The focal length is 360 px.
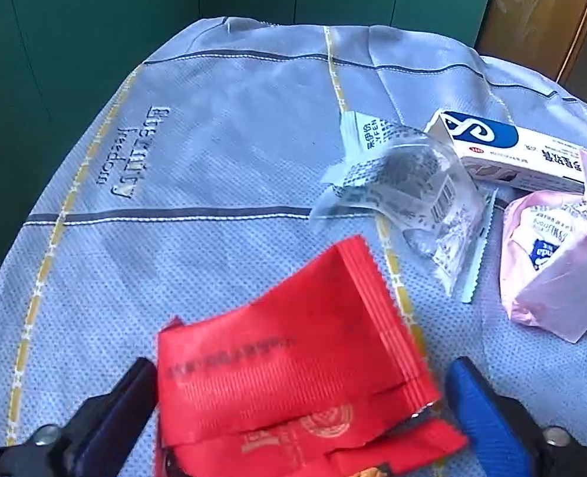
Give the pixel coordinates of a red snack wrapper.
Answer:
(293, 389)

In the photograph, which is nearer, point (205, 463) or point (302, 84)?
point (205, 463)

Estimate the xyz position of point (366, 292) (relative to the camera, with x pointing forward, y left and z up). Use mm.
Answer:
(103, -21, -16)

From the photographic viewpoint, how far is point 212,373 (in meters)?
0.09

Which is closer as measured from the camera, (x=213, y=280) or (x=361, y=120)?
(x=213, y=280)

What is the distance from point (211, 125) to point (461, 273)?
0.535 ft

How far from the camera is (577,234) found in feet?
0.33

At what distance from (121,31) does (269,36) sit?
75.0cm

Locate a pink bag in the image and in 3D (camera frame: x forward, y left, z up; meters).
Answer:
(570, 259), at (0.105, -0.102, -0.006)

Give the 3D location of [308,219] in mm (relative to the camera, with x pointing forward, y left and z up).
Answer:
(168, -7, 9)

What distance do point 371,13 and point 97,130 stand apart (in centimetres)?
154.7

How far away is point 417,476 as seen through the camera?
0.10 metres

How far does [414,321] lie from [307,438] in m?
0.07

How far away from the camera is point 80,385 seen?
4.31 inches

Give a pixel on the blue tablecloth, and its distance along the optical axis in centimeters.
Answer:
(210, 165), 18.8 centimeters

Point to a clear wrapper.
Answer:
(411, 188)

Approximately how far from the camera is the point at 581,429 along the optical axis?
104 mm

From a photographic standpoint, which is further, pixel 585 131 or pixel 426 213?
pixel 585 131

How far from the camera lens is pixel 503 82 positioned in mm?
303

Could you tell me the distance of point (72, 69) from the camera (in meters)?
0.60

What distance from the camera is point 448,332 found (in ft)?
0.43
